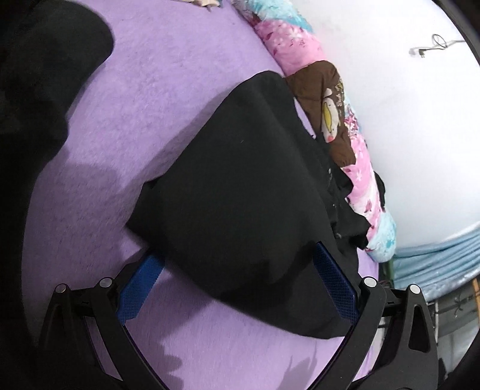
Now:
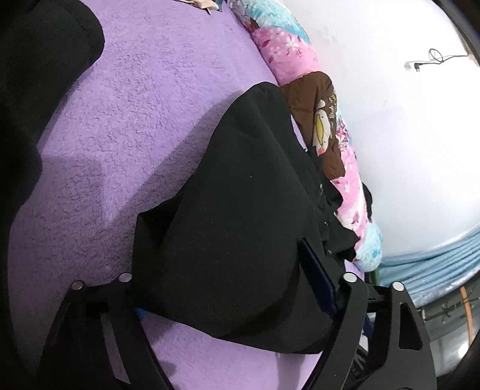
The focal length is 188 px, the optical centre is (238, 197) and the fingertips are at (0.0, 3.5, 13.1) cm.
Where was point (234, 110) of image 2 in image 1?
[236, 94]
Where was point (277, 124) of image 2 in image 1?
[281, 108]
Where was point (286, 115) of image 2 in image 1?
[289, 101]
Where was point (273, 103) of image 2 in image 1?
[276, 90]
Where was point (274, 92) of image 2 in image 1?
[277, 80]
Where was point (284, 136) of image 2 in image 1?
[288, 121]
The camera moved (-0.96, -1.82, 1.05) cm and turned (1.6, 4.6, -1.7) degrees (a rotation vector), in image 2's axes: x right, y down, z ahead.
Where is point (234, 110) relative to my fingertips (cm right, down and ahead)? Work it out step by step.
Same point in image 1: (236, 94)
Lens distortion: too large to triangulate
Estimated depth ~ 16.5 cm
Right of the camera ~ -0.4 cm
Down from the camera ~ -8.2 cm
Offset = (right, down, depth) - fingertips = (-0.4, -8.2, 16.5) - (0.0, 3.5, 13.1) = (-0.4, -11.7, 3.4) cm
Would closing now pinch that exact spot? no
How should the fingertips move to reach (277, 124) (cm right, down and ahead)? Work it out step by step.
Same point in image 1: (281, 108)
Lens distortion: too large to triangulate
Estimated depth ~ 24.6 cm
Right of the camera ~ 5.5 cm
Down from the camera ~ -10.3 cm
Offset = (right, down, depth) - fingertips = (5.5, -10.3, 24.6) - (0.0, 3.5, 13.1) = (5.5, -13.8, 11.5) cm
Would closing now pinch that exact spot? no
